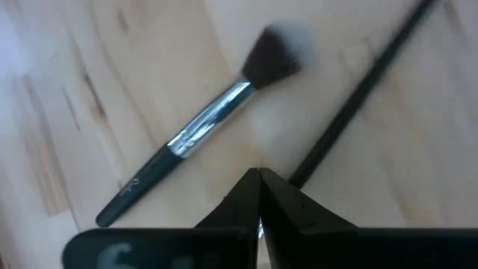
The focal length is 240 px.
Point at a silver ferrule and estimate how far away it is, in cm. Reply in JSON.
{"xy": [188, 138], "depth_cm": 10.4}
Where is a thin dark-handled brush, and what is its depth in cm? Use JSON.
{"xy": [278, 56], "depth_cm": 9.4}
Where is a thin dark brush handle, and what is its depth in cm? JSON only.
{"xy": [316, 156], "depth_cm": 9.3}
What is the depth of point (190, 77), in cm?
10.6
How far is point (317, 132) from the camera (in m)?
0.093
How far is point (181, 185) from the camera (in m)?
0.112
